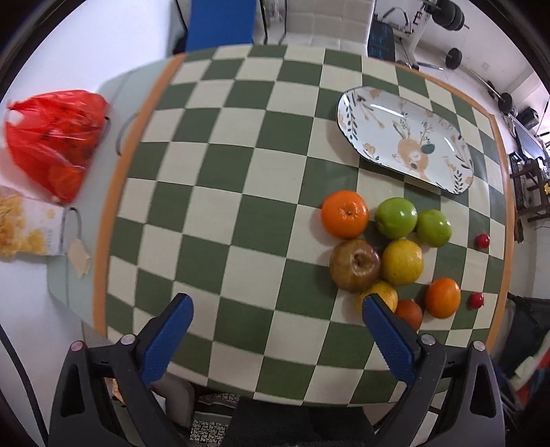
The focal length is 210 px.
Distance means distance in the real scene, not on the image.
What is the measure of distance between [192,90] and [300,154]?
265mm

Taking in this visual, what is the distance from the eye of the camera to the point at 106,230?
0.310m

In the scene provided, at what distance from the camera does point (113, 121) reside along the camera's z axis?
342mm

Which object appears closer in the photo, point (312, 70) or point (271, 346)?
point (271, 346)

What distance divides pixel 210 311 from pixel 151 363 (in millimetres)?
230

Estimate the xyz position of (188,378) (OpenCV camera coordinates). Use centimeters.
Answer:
(-15.1, 24.9, 27.7)

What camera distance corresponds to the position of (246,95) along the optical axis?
314 mm

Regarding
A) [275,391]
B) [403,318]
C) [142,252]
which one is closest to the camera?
[403,318]

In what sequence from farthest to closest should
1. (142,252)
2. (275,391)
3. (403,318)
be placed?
(142,252) > (275,391) > (403,318)

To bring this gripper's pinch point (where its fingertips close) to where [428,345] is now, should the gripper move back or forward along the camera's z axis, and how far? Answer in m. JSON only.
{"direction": "back", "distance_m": 0.067}

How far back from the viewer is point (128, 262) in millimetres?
302

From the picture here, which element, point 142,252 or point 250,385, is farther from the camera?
point 142,252

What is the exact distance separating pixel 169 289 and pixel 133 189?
192 mm

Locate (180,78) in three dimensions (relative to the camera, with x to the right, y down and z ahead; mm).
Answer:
(-209, -337, 332)

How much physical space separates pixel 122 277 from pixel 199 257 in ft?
0.560

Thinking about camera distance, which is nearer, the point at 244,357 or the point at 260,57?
the point at 244,357

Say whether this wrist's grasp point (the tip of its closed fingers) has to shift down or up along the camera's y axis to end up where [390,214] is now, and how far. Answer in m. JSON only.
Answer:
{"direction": "up", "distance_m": 0.060}

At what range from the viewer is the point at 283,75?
31.4 cm

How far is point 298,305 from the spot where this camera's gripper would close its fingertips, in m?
0.163

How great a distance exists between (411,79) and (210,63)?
0.445 m

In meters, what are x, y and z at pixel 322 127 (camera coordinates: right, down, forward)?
(0.073, -0.167, 0.298)

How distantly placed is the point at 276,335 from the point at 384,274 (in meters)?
0.170

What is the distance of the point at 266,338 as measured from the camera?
276 millimetres

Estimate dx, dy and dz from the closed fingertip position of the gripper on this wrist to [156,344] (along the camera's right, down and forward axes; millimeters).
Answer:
(-54, 15, -56)

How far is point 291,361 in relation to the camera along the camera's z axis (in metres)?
0.270

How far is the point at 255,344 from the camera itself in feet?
0.907

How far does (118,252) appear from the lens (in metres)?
0.306
